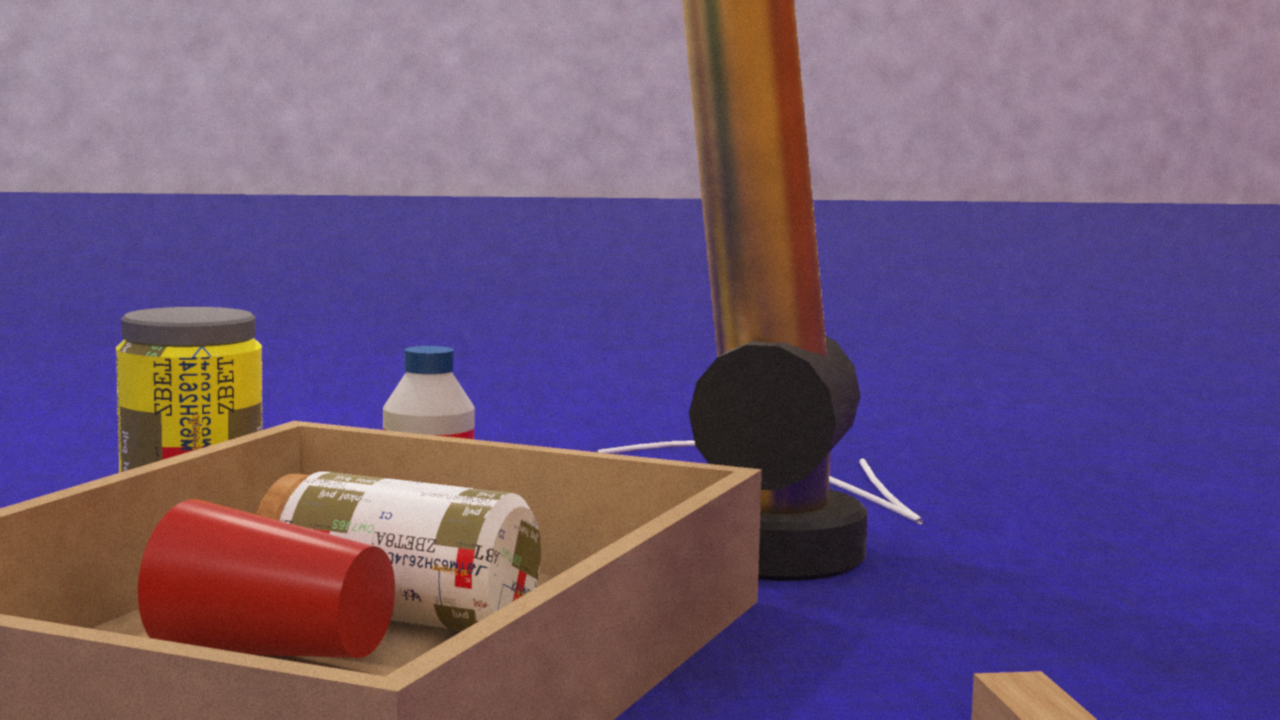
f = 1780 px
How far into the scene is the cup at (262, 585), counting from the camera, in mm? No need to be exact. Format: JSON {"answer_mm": 822}
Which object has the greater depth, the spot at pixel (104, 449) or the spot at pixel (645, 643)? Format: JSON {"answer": "spot at pixel (104, 449)"}
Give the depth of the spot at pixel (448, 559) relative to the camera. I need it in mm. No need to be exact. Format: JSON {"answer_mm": 880}
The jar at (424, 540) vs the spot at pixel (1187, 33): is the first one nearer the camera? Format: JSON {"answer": true}
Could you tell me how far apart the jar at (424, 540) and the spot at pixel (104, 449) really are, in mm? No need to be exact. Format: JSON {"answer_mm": 556}
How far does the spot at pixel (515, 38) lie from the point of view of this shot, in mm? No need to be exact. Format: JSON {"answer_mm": 4373}
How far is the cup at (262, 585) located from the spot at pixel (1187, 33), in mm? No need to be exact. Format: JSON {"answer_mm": 4297}
